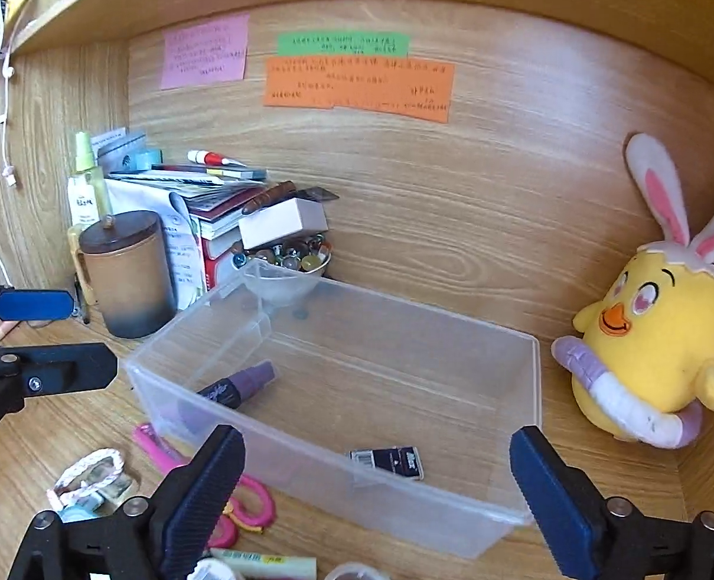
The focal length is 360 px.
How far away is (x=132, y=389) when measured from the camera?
279mm

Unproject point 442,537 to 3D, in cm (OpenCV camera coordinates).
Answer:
(4.9, 14.1, 17.1)

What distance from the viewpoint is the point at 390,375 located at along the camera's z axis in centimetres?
32.1

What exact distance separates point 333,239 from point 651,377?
35.7cm

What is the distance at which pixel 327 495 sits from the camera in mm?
188

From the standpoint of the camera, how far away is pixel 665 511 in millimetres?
182

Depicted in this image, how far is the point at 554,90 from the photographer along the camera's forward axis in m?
0.273

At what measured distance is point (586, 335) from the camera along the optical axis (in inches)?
11.11

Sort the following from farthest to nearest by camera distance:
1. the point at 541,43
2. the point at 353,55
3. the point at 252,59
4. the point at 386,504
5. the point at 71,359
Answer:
the point at 252,59, the point at 353,55, the point at 541,43, the point at 386,504, the point at 71,359

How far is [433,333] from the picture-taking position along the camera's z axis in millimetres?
292

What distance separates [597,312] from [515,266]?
0.347ft

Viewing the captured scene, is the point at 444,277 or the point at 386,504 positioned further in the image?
the point at 444,277

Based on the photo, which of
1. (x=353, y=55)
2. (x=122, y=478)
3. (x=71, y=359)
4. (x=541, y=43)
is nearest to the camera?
(x=71, y=359)

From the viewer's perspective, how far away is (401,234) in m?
0.400

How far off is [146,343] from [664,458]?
0.463m

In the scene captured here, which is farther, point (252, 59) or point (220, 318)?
point (252, 59)

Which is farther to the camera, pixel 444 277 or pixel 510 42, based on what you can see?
pixel 444 277

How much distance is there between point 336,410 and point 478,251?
0.223 meters

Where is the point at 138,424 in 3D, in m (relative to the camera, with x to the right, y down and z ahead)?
(-0.183, 0.105, 0.247)

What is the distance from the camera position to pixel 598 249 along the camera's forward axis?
12.69 inches

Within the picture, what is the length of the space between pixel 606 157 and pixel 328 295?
0.303 meters

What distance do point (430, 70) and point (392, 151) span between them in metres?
0.097

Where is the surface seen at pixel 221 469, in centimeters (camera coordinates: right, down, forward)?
(-3.7, 4.7, 8.4)
